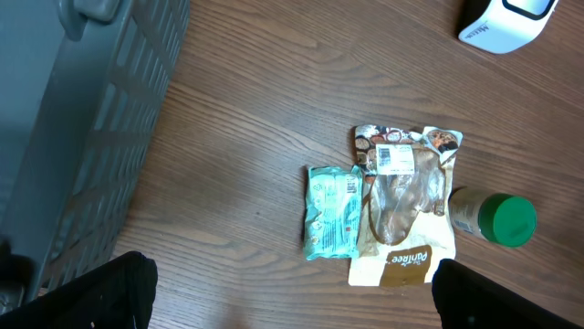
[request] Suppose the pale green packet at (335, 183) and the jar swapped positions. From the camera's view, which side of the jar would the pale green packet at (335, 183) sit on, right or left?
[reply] right
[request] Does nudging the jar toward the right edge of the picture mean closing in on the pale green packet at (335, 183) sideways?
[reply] no
